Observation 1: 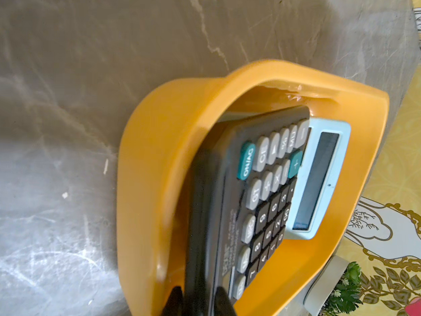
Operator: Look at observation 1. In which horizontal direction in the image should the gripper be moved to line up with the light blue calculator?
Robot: right
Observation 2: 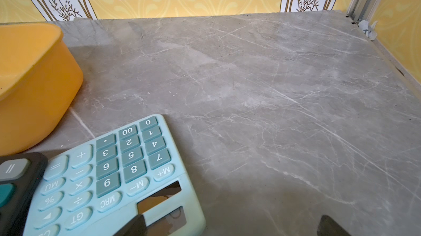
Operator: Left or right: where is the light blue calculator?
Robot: left
